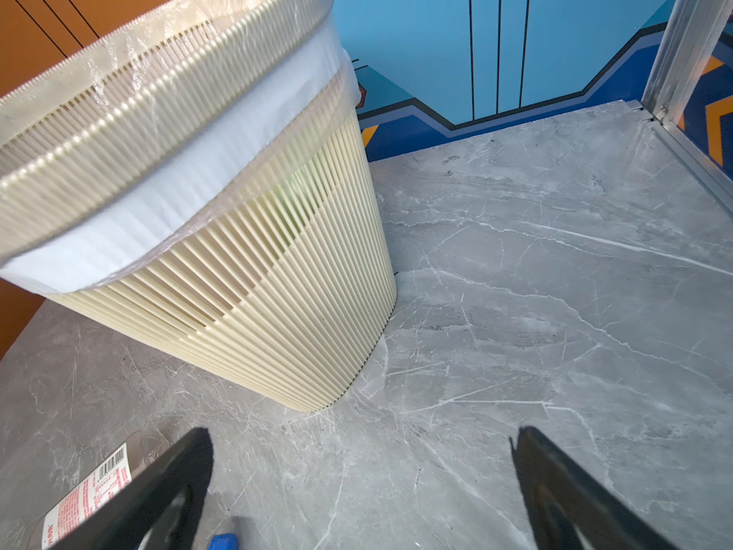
Prompt: Under 0.13 metres from the camera, the red-and-white labelled bottle at x=89, y=500?
Response: No.

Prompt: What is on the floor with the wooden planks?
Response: The floor isn't wooden planks; it has a grey marble pattern, and a bin and a clear labelled item are on it.

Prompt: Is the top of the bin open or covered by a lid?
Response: Open, with no lid

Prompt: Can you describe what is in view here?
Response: A cream ribbed waste bin with a plastic liner stands on a grey marble-patterned floor, in front of a wall with blue and orange panels. A clear item with a red and white label lies at the lower left, near a small blue object. Two dark gripper fingers reach in from the bottom edge.

